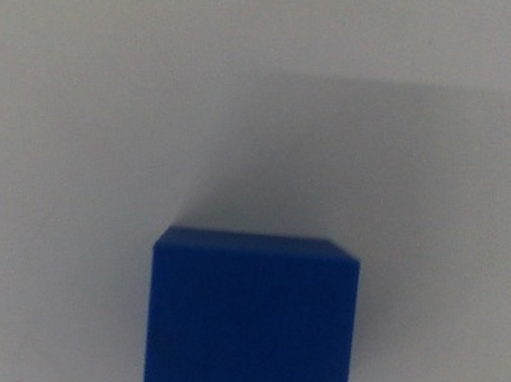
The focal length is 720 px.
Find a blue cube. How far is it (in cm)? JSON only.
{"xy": [251, 343], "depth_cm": 16.7}
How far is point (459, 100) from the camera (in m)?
0.212
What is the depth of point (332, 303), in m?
0.166
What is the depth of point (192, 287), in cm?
16.7
